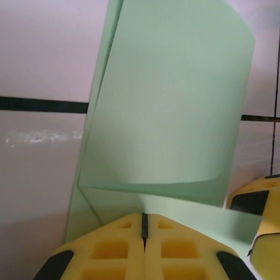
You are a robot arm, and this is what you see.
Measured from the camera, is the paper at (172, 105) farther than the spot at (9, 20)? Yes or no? Yes.
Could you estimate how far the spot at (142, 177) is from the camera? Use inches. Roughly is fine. 4 in.
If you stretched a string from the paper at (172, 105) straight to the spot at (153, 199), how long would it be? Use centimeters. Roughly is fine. 4 cm.
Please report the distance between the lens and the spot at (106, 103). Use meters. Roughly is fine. 0.09 m.
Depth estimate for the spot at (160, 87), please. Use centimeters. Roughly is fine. 10 cm.
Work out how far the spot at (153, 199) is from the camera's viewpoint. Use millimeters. 101 mm.
